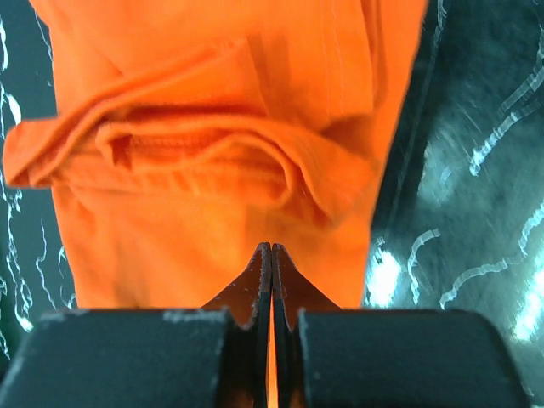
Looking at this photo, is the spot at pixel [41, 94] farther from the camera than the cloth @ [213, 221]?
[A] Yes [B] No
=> A
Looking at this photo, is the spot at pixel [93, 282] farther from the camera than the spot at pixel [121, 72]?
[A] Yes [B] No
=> A
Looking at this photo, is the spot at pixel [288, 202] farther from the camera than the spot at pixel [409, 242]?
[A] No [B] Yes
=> A
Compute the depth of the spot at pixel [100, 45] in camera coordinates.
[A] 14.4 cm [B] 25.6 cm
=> A
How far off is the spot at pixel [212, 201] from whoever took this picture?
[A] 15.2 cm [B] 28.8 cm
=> A
